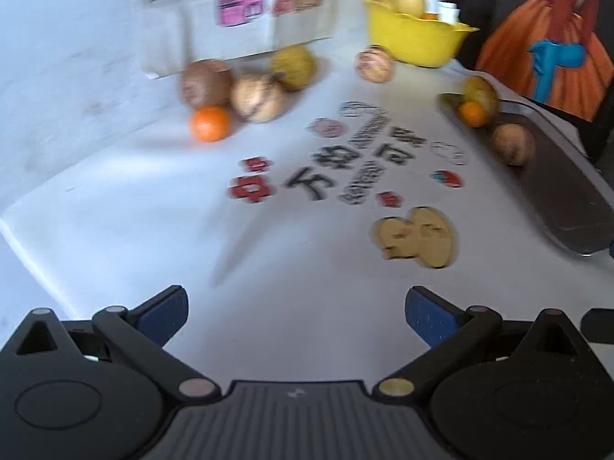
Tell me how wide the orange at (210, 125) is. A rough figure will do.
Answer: About 4 cm across.
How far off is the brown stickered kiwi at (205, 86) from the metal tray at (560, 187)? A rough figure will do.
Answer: 40 cm or so.
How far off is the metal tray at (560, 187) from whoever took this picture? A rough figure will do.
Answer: Looks like 31 cm.
